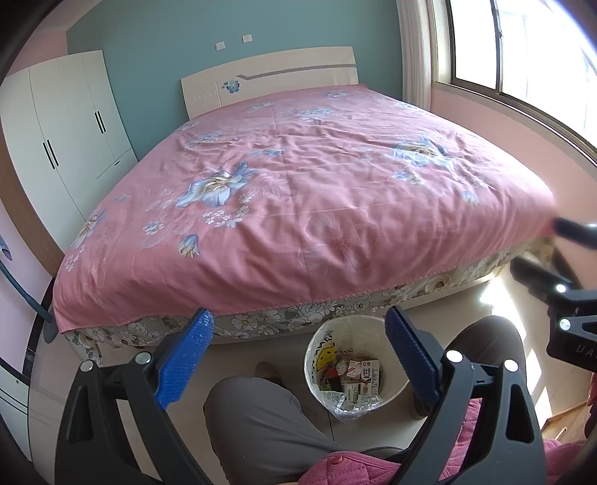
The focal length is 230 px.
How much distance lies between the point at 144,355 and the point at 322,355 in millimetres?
590

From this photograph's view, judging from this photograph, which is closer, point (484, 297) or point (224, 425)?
point (224, 425)

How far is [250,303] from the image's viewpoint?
0.43 metres

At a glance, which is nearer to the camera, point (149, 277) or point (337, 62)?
point (149, 277)

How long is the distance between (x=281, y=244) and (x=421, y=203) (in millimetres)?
291

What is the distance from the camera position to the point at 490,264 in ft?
1.66

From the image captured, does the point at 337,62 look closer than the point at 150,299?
No

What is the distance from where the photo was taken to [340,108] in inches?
43.25

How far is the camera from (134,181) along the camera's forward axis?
31.42 inches

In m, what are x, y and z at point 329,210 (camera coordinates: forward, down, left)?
(0.421, -0.069, -0.053)

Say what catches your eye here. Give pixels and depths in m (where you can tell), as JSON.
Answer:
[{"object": "white waste bin", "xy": [312, 360]}, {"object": "pink floral cover", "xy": [317, 194], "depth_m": 0.450}]

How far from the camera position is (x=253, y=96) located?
1.88 meters

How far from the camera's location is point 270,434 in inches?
8.62

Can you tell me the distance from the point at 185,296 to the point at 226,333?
16.1 centimetres

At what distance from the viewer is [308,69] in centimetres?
175.6

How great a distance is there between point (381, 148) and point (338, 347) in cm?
60.3

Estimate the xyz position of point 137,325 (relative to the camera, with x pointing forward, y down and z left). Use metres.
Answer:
(0.466, 0.207, 0.434)

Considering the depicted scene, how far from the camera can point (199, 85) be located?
1695 mm
